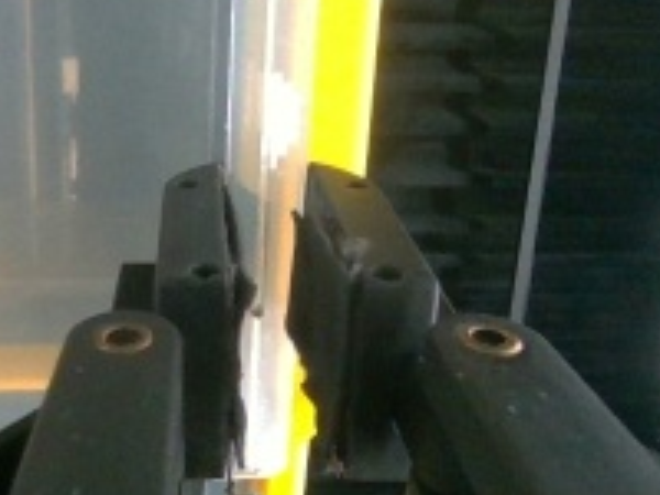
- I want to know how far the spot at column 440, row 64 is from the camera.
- Roughly 2.07 m
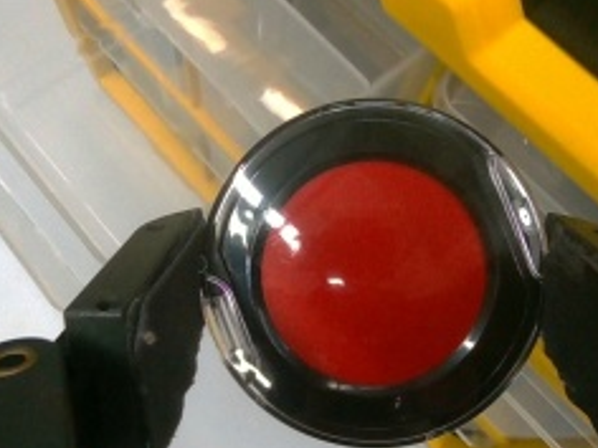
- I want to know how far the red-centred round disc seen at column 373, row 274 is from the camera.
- Roughly 0.08 m
